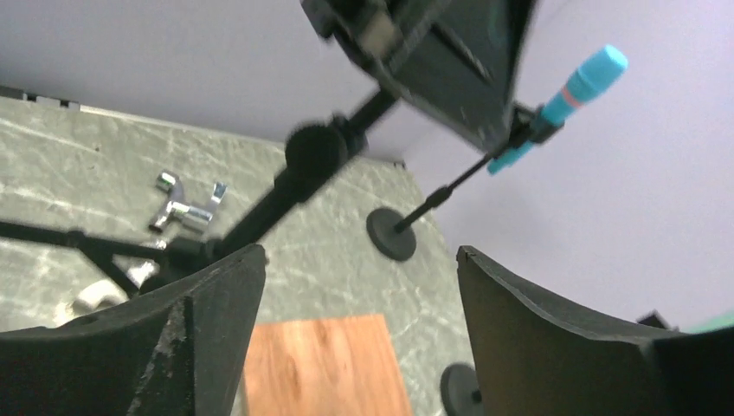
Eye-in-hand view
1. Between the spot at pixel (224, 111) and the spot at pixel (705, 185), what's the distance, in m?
0.714
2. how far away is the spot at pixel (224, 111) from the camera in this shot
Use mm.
587
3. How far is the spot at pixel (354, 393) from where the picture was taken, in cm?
46.0
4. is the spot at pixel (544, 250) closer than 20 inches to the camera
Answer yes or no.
No.
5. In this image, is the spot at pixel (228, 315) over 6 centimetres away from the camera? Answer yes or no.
Yes.
